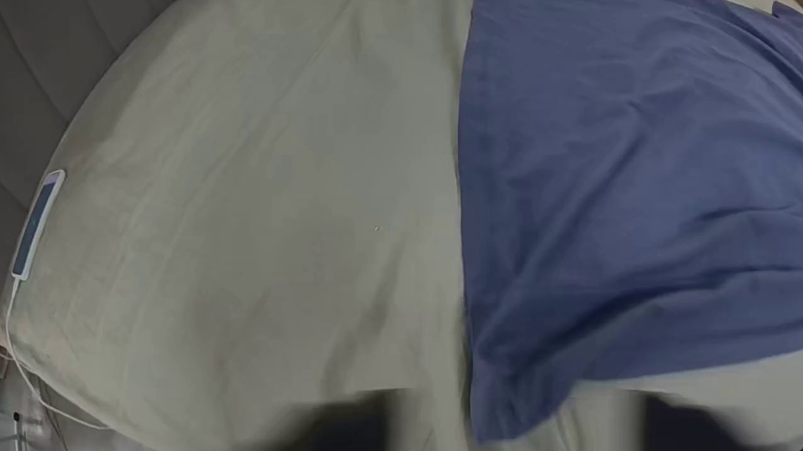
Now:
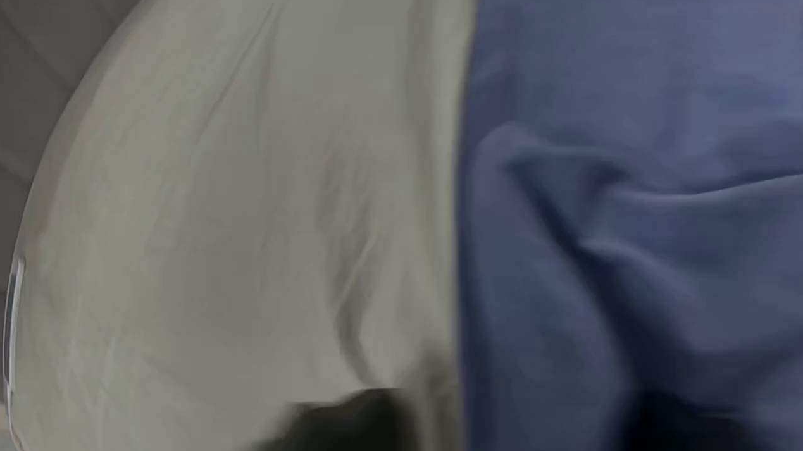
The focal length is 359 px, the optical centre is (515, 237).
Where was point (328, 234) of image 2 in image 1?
[414, 99]
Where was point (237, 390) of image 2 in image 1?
[352, 161]
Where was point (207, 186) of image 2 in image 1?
[330, 84]
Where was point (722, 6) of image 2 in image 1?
[605, 24]
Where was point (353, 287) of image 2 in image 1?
[427, 115]
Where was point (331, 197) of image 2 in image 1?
[415, 87]
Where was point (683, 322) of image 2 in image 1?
[569, 126]
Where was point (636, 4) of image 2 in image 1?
[557, 24]
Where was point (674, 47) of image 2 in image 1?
[572, 41]
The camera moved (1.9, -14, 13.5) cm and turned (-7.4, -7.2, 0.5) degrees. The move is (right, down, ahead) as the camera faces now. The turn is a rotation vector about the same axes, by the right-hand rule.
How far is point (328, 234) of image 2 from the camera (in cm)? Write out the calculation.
In image 1: (414, 99)
Lens distortion: too large to triangulate
Estimated depth ≈ 11.7 cm
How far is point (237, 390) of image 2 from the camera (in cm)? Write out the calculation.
In image 1: (352, 161)
Lens distortion: too large to triangulate
Estimated depth ≈ 9.9 cm
